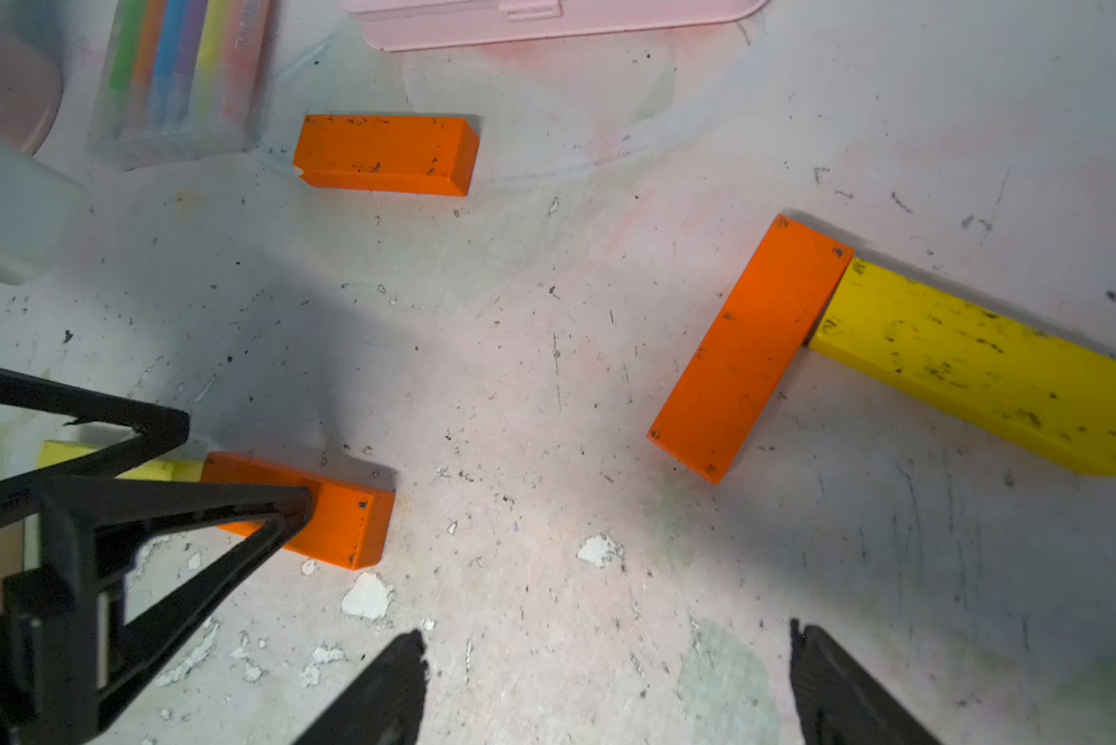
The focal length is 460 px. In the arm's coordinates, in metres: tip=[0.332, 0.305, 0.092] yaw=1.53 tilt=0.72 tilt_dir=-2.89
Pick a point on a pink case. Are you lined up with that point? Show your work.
Pink case: at (420, 3)
Spot straight below the gripper: (651, 584)
Error right in the image ≈ -0.095 m
Error up in the image ≈ 0.228 m
Image right, in the arm's axes = (cos(yaw), sin(yaw)) = (cos(1.53), sin(1.53)) = (0.041, 0.999)
Image up, in the arm's axes = (-sin(yaw), cos(yaw)) = (-0.999, 0.041)
Move = error right * image right + error up * image up = -0.095 * (0.041, 0.999) + 0.228 * (-0.999, 0.041) = (-0.232, -0.086) m
New position = tip + move = (0.332, 0.305) + (-0.232, -0.086) = (0.100, 0.219) m
Distance to move = sqrt((-0.232)^2 + (-0.086)^2) = 0.247 m
Lined up (within 0.02 m)? 0.247 >= 0.02, so no
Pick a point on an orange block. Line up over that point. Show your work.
Orange block: at (780, 297)
Spot straight below the gripper: (651, 584)
Error right in the image ≈ 0.048 m
Error up in the image ≈ 0.092 m
Image right, in the arm's axes = (cos(yaw), sin(yaw)) = (cos(1.53), sin(1.53)) = (0.041, 0.999)
Image up, in the arm's axes = (-sin(yaw), cos(yaw)) = (-0.999, 0.041)
Move = error right * image right + error up * image up = 0.048 * (0.041, 0.999) + 0.092 * (-0.999, 0.041) = (-0.090, 0.052) m
New position = tip + move = (0.332, 0.305) + (-0.090, 0.052) = (0.242, 0.357) m
Distance to move = sqrt((-0.090)^2 + 0.052^2) = 0.104 m
Lined up before the move (within 0.02 m)? 0.104 >= 0.02, so no
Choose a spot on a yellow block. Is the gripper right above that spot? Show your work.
Yellow block: at (1017, 380)
Spot straight below the gripper: (651, 584)
Error right in the image ≈ 0.114 m
Error up in the image ≈ 0.063 m
Image right, in the arm's axes = (cos(yaw), sin(yaw)) = (cos(1.53), sin(1.53)) = (0.041, 0.999)
Image up, in the arm's axes = (-sin(yaw), cos(yaw)) = (-0.999, 0.041)
Move = error right * image right + error up * image up = 0.114 * (0.041, 0.999) + 0.063 * (-0.999, 0.041) = (-0.058, 0.116) m
New position = tip + move = (0.332, 0.305) + (-0.058, 0.116) = (0.274, 0.421) m
Distance to move = sqrt((-0.058)^2 + 0.116^2) = 0.130 m
Lined up (within 0.02 m)? 0.130 >= 0.02, so no
